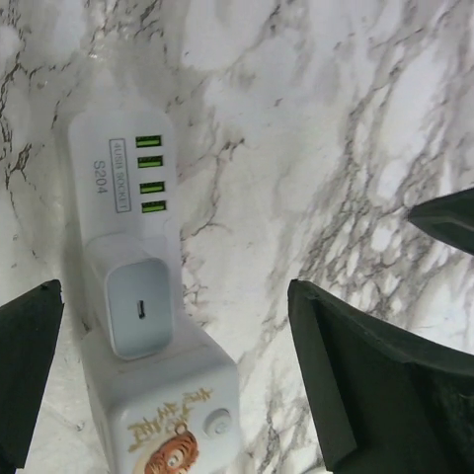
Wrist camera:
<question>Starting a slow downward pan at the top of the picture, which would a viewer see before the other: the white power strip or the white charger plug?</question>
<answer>The white power strip.</answer>
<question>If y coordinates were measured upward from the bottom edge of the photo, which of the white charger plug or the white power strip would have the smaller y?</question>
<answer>The white charger plug.</answer>
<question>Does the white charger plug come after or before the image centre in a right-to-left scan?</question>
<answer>After.</answer>
